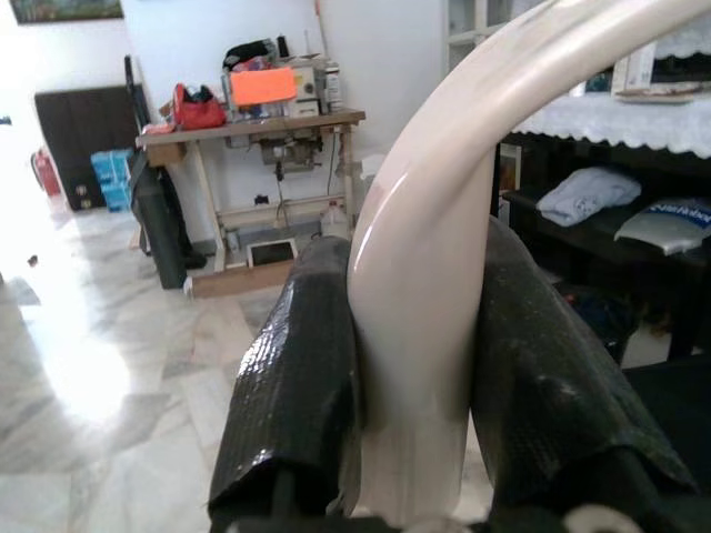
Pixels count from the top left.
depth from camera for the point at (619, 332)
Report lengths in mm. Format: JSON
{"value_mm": 998}
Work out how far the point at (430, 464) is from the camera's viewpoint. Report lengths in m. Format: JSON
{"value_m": 0.081}
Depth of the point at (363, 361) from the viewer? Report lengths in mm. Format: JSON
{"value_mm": 70}
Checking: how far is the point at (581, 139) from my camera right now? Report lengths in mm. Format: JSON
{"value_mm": 1199}
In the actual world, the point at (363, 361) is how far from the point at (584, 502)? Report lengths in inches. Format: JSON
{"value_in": 2.0}
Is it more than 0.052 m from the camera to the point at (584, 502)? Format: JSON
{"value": true}
